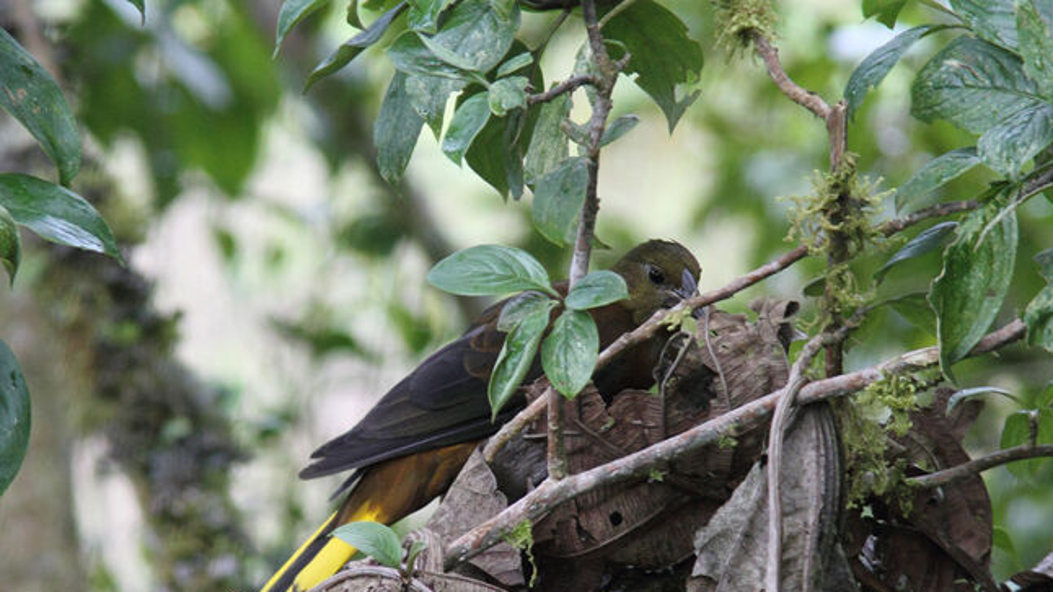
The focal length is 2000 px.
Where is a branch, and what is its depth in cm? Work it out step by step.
Location: (693, 442)
Edges: (444, 555), (1016, 320)
Size in pixels = sqrt((1016 - 444)^2 + (555 - 320)^2) = 618 px
Real size ≈ 42.3 cm
Depth = focal length * real size / size in pixels = 2000 * 42.3 / 618 = 136.9 cm
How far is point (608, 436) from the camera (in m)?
1.429
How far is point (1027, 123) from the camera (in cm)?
127.8
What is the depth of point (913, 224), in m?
1.360
